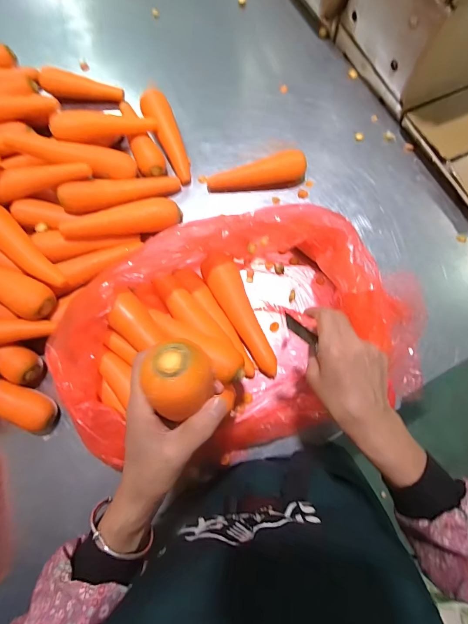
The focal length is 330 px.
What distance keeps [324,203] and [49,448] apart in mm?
631

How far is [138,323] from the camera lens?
0.427m

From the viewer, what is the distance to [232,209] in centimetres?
62.2

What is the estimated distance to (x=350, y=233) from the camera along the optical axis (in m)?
0.472

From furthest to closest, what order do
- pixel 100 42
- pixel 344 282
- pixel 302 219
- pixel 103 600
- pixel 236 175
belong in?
pixel 100 42 > pixel 236 175 > pixel 302 219 > pixel 344 282 > pixel 103 600

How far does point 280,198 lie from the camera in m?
0.611

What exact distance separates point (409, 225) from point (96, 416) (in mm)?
598

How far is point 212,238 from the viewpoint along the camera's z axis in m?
0.518

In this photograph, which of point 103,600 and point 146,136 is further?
point 146,136

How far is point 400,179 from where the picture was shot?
2.004 ft

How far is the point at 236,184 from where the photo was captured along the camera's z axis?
60.8 centimetres

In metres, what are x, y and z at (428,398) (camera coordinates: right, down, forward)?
(0.761, 0.328, 1.320)

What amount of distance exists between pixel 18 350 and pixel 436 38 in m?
0.814

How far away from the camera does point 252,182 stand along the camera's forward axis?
1.994ft

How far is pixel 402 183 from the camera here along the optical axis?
1.997ft

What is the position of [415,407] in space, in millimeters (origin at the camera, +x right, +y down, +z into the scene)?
(712, 365, 1326)

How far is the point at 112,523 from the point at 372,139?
2.371 ft

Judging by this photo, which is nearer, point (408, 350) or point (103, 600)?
point (103, 600)

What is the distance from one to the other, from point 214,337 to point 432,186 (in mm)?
502

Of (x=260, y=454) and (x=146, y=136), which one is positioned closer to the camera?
(x=260, y=454)

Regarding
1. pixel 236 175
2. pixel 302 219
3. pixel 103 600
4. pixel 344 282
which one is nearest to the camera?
pixel 103 600

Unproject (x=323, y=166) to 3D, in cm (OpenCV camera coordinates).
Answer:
(17.6, -28.8, 62.8)

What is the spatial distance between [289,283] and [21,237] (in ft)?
1.462
